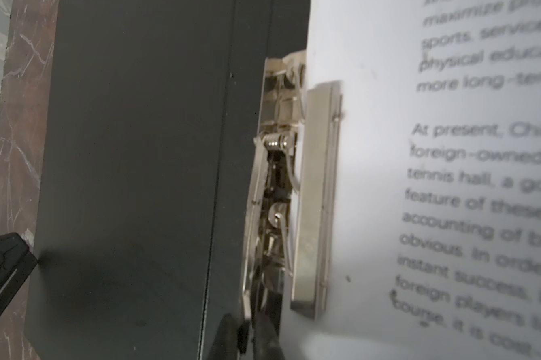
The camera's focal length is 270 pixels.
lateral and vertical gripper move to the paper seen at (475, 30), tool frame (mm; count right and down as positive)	59, -86
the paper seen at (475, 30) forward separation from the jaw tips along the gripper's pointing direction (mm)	13
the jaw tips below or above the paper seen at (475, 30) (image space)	below
